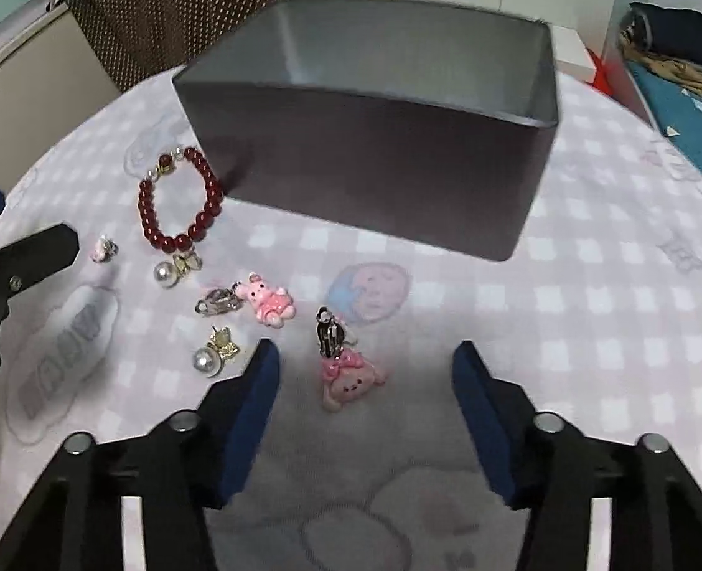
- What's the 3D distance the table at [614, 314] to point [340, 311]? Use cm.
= 11
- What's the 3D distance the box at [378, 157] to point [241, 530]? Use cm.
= 13
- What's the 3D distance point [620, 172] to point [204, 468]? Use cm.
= 22
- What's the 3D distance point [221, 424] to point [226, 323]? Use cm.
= 7
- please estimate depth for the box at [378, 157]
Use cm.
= 12
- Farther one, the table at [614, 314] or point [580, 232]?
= point [580, 232]
